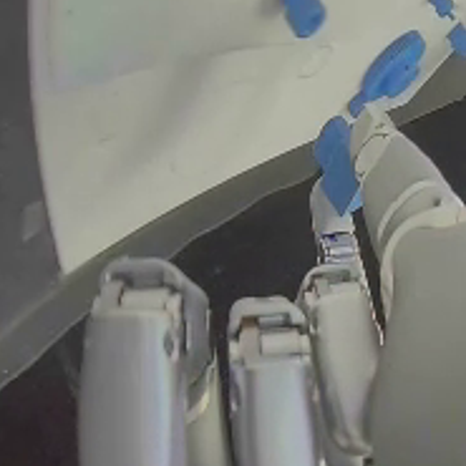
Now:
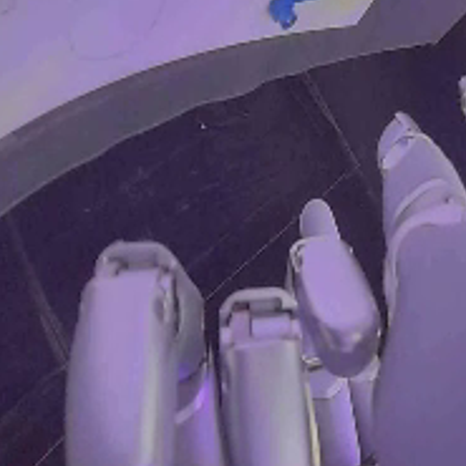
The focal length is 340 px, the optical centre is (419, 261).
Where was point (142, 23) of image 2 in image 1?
[240, 139]
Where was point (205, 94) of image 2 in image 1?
[273, 186]
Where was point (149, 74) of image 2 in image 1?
[233, 180]
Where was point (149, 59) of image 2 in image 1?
[238, 168]
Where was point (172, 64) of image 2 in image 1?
[255, 168]
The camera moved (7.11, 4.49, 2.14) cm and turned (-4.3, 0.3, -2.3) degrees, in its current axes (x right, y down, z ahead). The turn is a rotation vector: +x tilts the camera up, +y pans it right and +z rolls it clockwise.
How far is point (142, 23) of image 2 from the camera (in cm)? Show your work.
In image 1: (240, 139)
Lens distortion: too large to triangulate
Depth by eye: about 15.1 cm
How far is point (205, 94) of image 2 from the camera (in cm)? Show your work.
In image 1: (273, 186)
Lens distortion: too large to triangulate
Depth by eye: about 27.9 cm
